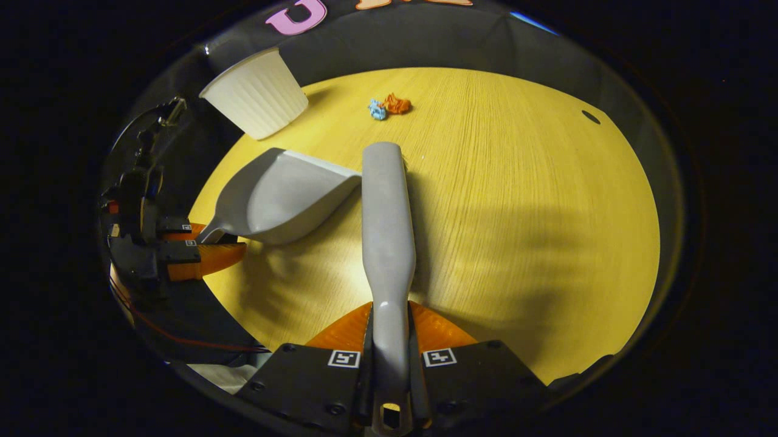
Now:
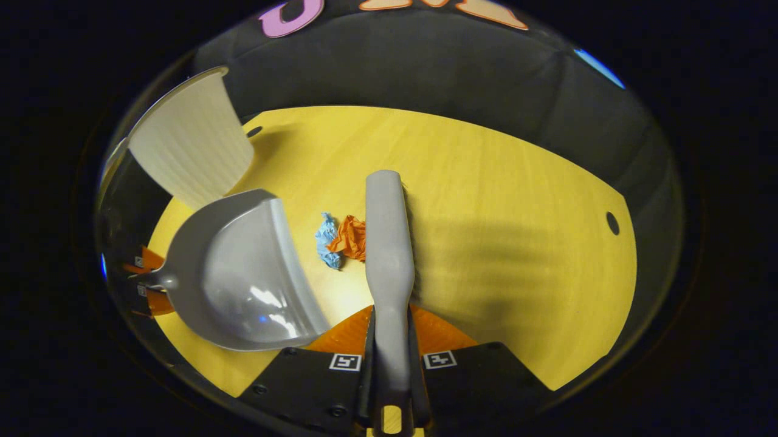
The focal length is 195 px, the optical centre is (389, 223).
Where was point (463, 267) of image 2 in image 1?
[458, 108]
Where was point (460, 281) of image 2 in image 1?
[458, 112]
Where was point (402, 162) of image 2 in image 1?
[415, 82]
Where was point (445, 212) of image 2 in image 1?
[443, 94]
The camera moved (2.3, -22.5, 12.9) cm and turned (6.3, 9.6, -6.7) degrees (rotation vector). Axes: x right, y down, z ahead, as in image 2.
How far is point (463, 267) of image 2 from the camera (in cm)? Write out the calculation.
Same point in image 1: (458, 108)
Lens distortion: too large to triangulate
Depth by eye ≈ 17.0 cm
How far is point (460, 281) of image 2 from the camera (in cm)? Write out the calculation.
Same point in image 1: (458, 112)
Lens distortion: too large to triangulate
Depth by eye ≈ 16.4 cm
